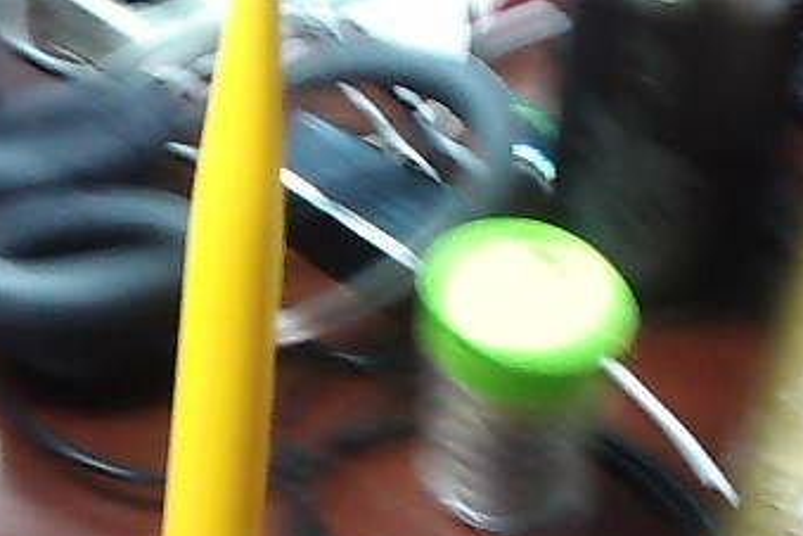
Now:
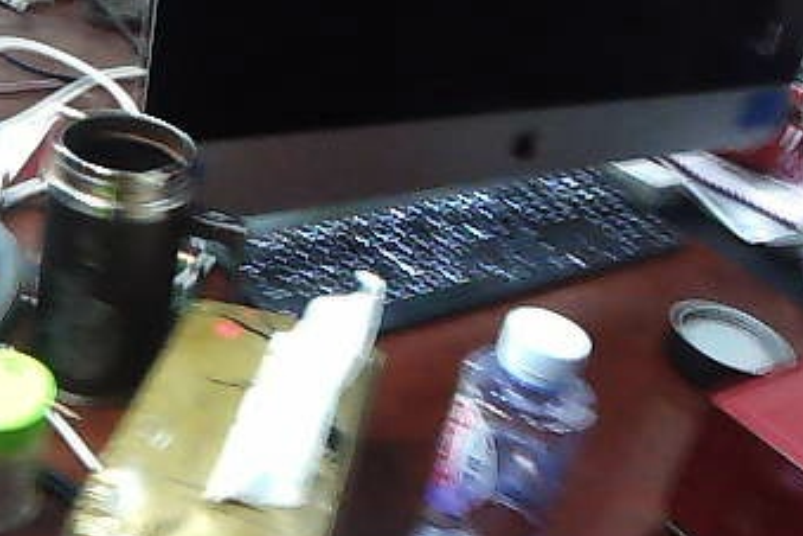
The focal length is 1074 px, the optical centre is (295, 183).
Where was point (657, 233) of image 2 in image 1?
out of view
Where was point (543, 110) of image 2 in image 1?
out of view
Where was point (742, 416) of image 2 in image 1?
out of view
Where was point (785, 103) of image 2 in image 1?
out of view
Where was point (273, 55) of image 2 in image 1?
out of view
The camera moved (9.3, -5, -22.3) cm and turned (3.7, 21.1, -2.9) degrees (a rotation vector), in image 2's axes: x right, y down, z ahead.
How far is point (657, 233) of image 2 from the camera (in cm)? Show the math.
Match in image 1: out of view, so can't triangulate
Depth ≈ 95.3 cm
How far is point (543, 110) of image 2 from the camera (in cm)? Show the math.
Match in image 1: out of view, so can't triangulate
Depth ≈ 81.9 cm
